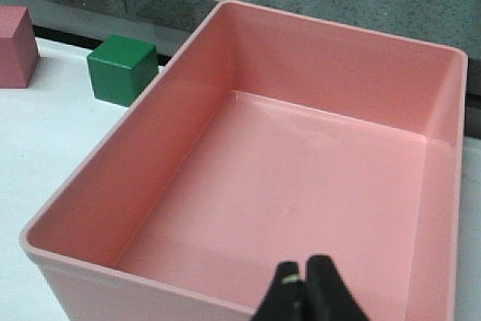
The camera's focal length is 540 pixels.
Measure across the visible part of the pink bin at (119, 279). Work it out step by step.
Actual size ≈ 25.1 cm
Opposite edges: (68, 179), (458, 200)
Apparent size = √((458 - 68)² + (200 - 179)²) = 391 px
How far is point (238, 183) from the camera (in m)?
0.48
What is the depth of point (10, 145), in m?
0.49
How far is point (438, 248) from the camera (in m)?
0.36
